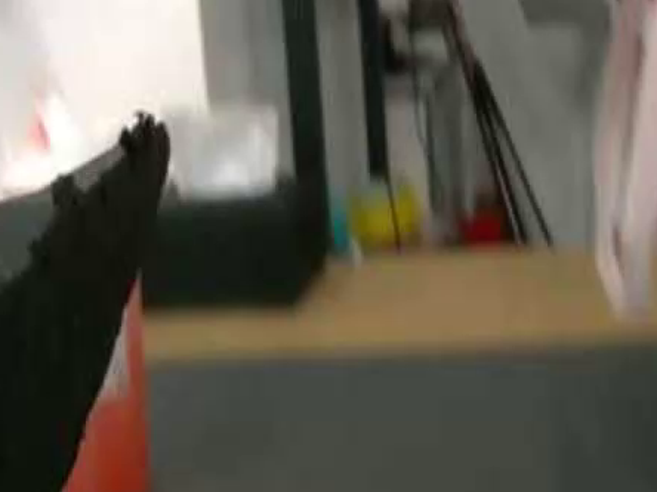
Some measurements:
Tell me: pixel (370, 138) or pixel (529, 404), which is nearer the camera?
Pixel (529, 404)
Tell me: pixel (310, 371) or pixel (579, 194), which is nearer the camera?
Pixel (310, 371)
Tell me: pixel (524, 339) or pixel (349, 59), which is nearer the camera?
Pixel (524, 339)
